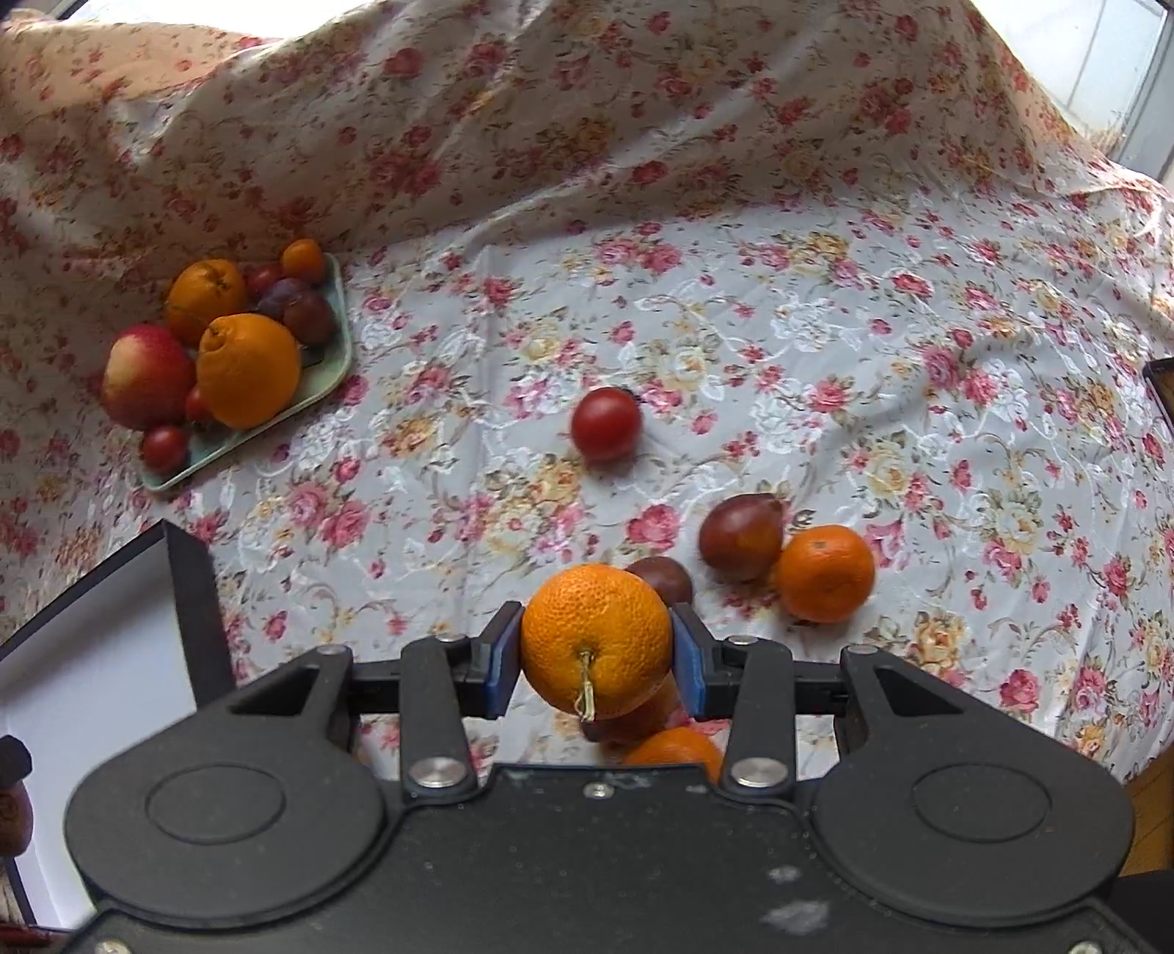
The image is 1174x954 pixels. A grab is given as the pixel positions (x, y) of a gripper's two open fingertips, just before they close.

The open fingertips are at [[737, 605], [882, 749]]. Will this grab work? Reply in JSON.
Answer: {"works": false, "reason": "misses"}

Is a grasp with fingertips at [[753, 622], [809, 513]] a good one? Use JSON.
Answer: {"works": true}

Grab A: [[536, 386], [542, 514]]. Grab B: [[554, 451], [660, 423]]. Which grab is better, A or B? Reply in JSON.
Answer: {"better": "B", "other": "misses"}

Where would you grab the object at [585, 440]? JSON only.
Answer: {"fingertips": [[550, 445], [664, 428]]}

